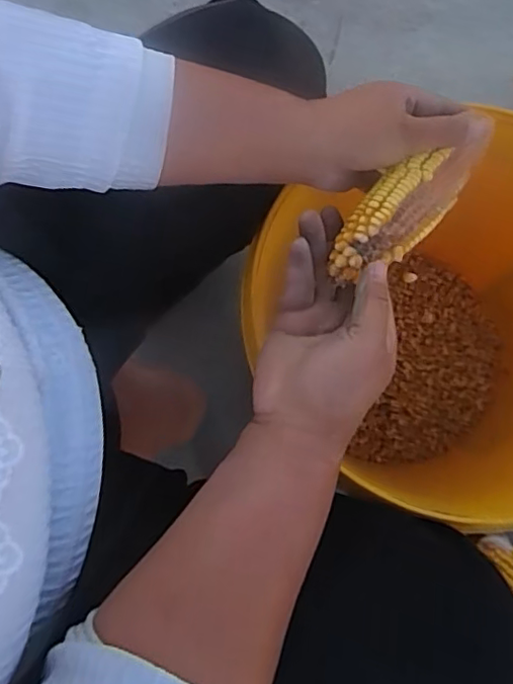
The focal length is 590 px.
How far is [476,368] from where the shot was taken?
69.4 cm

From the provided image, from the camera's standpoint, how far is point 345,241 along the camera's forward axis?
354 mm

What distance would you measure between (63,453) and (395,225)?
0.763 ft

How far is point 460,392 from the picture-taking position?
69.5 cm

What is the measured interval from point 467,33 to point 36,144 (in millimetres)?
716

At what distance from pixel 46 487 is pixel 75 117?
189mm

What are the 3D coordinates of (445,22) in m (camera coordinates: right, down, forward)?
(0.277, -0.467, 0.780)

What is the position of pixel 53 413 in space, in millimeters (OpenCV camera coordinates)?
(-112, 35, 341)

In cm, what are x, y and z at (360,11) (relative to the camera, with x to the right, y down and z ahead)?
(15.4, -48.9, 79.0)

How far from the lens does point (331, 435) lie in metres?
0.32

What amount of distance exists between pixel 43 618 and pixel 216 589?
11.0 centimetres

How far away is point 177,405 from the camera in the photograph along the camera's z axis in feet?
2.14

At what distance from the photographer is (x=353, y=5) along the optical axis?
2.591 feet

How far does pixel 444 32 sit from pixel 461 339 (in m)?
0.45

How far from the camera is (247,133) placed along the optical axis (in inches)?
13.36

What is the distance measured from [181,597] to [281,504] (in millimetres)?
60

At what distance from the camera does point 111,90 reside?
304 mm

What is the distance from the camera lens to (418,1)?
30.93 inches
